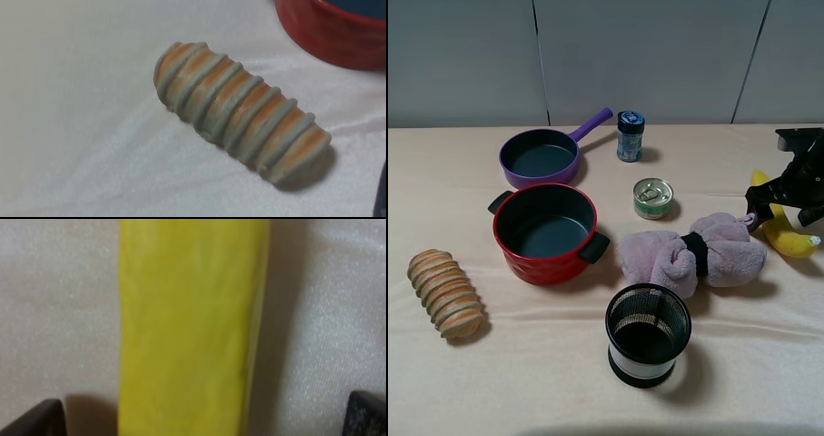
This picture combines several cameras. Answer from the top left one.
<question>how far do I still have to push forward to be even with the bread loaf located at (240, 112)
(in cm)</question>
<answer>18.4 centimetres</answer>
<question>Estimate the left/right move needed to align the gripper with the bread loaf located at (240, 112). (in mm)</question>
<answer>right by 65 millimetres</answer>
